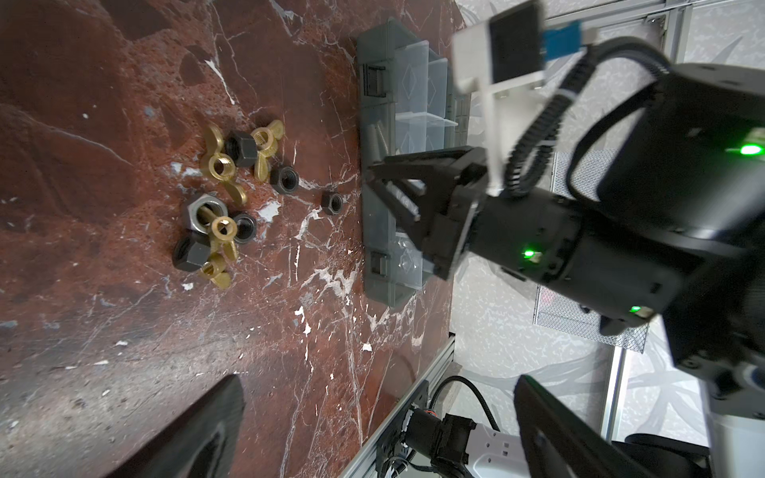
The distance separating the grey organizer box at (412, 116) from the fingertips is 31 centimeters.
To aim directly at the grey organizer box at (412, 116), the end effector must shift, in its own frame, up.
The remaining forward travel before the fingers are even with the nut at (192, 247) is 8 centimeters.
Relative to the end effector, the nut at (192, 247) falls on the left.
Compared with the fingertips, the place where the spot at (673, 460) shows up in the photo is lower.
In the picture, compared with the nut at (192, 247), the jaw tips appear lower.
